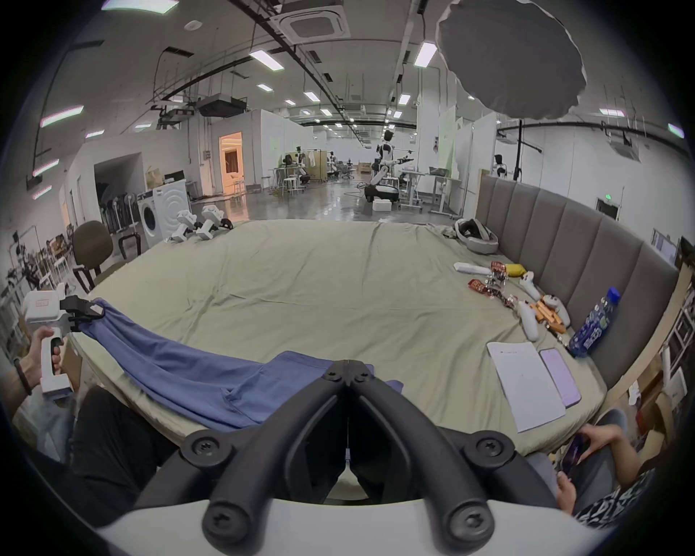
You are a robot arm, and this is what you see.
Operator: I need to know which of pixel [410, 232] and pixel [359, 97] is farther from the camera.
Robot: pixel [359, 97]
Operator: I need to know which of pixel [475, 369] and pixel [430, 410] is farther from the camera.
Robot: pixel [475, 369]
Operator: I need to know which of pixel [305, 241] and pixel [457, 305] is farther from the camera.
Robot: pixel [305, 241]
Operator: Find the distance between pixel [475, 369] and pixel [457, 305].
Robot: 207 mm
Operator: I need the actual distance from pixel [359, 97] to pixel [410, 232], not the on-screen one.
Robot: 7613 mm
Operator: Report the point-to-point distance between pixel [190, 175] and pixel [305, 241].
Robot: 7844 mm
Operator: Given 2300 mm, is pixel [190, 175] nearer the camera than that? Yes or no?
Robot: no
